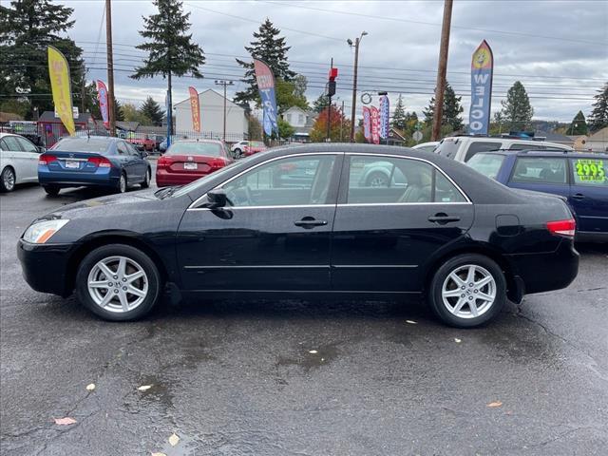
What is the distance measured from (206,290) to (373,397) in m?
1.73

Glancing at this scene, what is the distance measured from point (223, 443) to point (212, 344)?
4.26 ft

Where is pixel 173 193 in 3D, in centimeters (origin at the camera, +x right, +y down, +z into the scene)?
(-120, -32, 457)

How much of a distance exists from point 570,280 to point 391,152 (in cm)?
197

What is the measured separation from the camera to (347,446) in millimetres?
2680

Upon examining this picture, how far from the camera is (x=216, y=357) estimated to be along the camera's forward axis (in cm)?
371

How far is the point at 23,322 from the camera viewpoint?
4293 mm

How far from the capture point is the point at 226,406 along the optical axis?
306cm

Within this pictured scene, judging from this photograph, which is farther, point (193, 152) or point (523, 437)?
point (193, 152)

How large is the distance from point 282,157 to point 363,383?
79.3 inches

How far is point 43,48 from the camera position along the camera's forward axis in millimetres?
55500

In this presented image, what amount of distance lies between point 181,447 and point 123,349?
4.55 feet

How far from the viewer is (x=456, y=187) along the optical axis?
4320 mm

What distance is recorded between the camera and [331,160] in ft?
14.2

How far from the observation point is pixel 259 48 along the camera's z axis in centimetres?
6712

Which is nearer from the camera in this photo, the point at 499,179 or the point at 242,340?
the point at 242,340

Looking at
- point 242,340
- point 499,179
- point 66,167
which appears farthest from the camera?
point 66,167

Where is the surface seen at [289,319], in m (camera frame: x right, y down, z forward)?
(-0.13, 0.83, 4.50)

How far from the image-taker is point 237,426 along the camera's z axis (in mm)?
2854

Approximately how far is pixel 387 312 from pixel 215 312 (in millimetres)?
1629

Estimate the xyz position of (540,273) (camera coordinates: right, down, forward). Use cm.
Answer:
(207, 40, 436)

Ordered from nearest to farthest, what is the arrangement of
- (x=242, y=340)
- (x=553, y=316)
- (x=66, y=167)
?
(x=242, y=340)
(x=553, y=316)
(x=66, y=167)

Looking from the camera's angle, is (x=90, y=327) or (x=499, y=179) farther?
(x=499, y=179)
